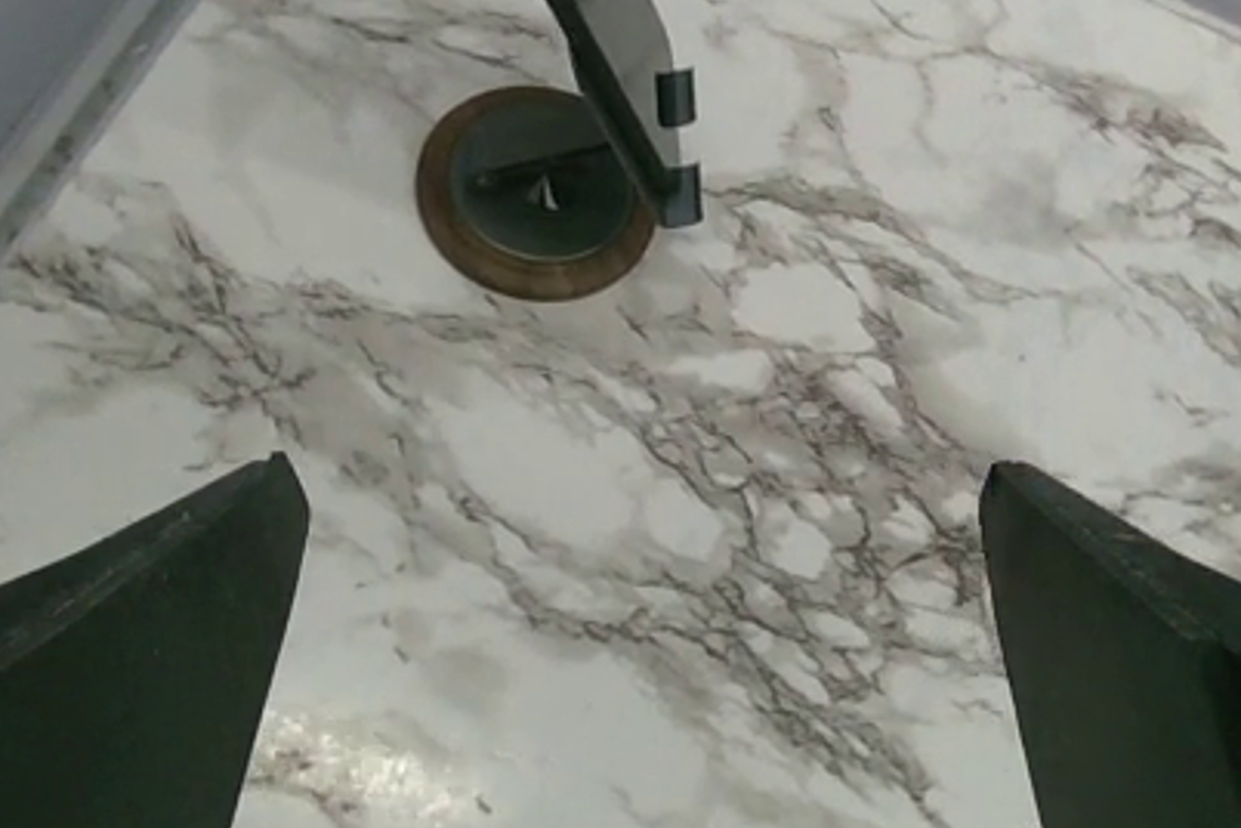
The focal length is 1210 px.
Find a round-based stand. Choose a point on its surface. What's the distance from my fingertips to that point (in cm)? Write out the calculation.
Where the fingertips would meet: at (638, 495), depth ≈ 14.9 cm
Round-based stand: at (529, 202), depth ≈ 45.6 cm
Forward = object depth - fingertip depth = 45.6 - 14.9 = 30.7 cm
Right of the fingertips ≈ -5.4 cm
Down from the fingertips ≈ -7.1 cm
Straight-line distance = sqrt(forward^2 + right^2 + down^2) = sqrt(30.7^2 + (-5.4)^2 + (-7.1)^2) = 32.0 cm
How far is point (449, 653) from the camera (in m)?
0.393
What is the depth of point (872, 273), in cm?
49.7
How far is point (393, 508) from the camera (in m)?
0.408
